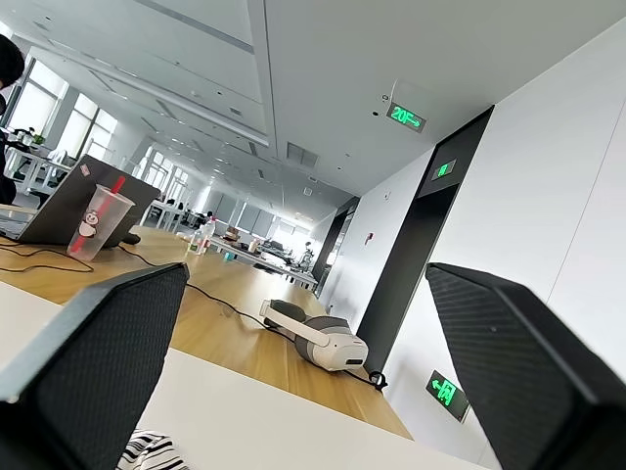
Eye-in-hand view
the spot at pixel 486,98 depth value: 219 cm
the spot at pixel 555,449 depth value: 5 cm
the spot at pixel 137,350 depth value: 7 cm
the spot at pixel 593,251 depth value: 106 cm
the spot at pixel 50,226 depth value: 66 cm
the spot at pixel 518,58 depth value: 180 cm
